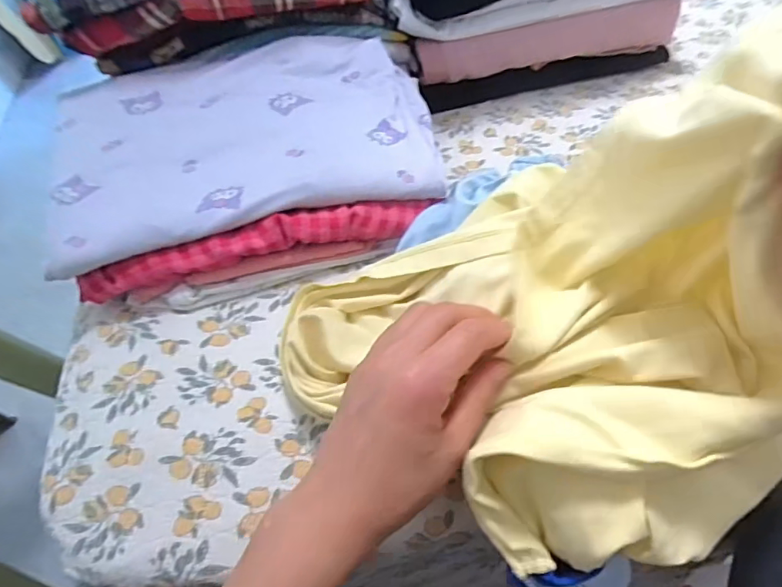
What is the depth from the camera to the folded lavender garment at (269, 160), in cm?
43.7
